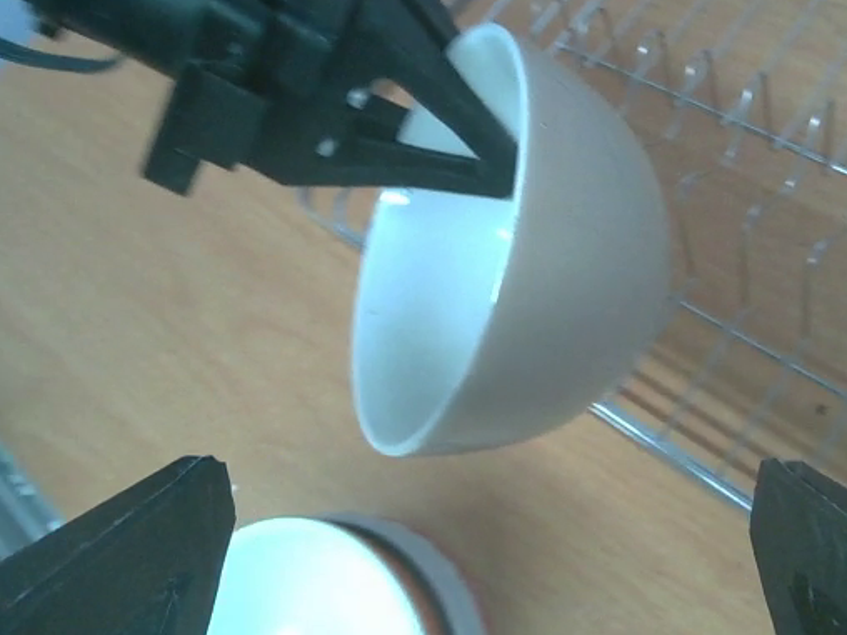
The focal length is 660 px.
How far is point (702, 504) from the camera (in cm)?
31.3
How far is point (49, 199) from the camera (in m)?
0.479
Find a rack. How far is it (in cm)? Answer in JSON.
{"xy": [806, 42], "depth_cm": 40.5}
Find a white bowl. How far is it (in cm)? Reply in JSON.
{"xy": [506, 310], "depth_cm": 13.7}
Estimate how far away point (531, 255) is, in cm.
13.8
